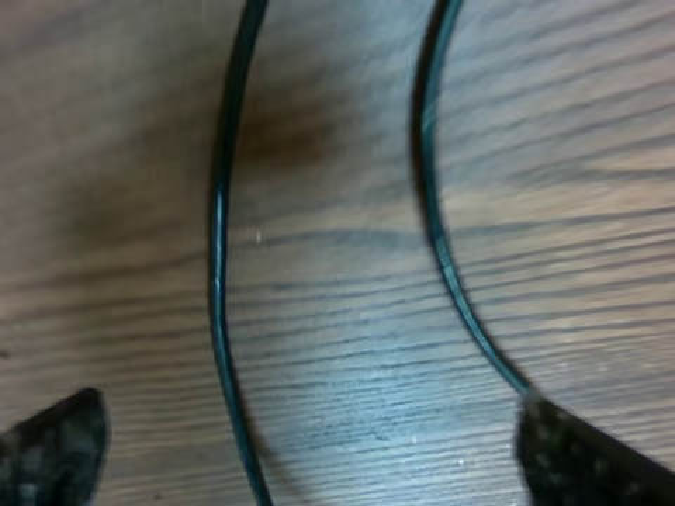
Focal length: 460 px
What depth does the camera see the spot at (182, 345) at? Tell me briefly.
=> The depth is 0.138 m.
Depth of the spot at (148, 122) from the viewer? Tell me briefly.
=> Maybe 0.116 m.
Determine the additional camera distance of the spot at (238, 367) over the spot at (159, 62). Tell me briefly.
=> It's 0.031 m deeper.
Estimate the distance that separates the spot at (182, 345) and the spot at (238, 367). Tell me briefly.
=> Straight line: 0.019 m.
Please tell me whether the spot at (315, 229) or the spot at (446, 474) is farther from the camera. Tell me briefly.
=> That's the spot at (446, 474).
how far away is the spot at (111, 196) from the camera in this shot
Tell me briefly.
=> I'd say 0.122 m.
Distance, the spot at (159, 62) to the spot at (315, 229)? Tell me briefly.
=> Best guess: 0.058 m.
